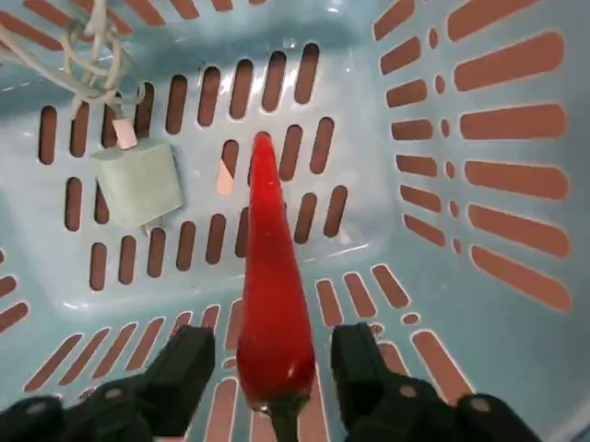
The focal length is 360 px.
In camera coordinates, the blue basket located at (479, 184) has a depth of 150 millimeters.
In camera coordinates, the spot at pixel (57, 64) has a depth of 215 millimeters.
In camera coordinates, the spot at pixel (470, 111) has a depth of 143 millimeters.
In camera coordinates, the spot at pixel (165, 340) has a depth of 216 millimeters.
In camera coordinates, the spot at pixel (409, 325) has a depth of 181 millimeters.
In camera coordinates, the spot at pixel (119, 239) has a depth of 252 millimeters.
